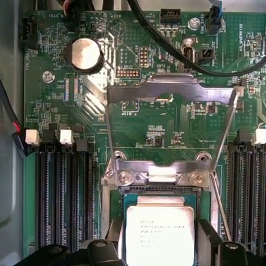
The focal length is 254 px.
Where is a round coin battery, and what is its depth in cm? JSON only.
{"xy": [84, 54], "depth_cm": 16.0}
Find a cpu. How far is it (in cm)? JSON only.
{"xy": [160, 239], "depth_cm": 13.8}
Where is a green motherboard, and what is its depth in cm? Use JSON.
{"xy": [147, 135], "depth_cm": 16.5}
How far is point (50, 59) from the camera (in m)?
0.165
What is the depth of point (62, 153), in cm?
16.1
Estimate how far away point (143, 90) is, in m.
0.114
